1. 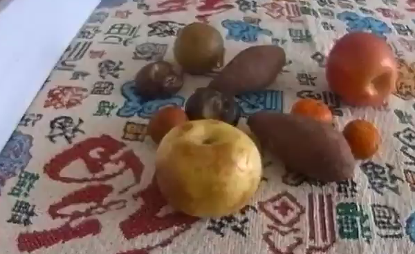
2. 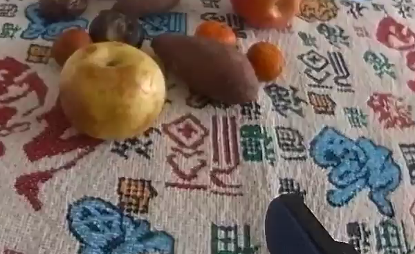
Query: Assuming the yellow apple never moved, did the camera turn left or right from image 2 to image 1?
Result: left
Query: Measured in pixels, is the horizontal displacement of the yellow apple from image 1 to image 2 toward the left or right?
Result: left
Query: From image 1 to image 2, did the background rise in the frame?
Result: yes
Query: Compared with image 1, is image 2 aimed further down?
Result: yes
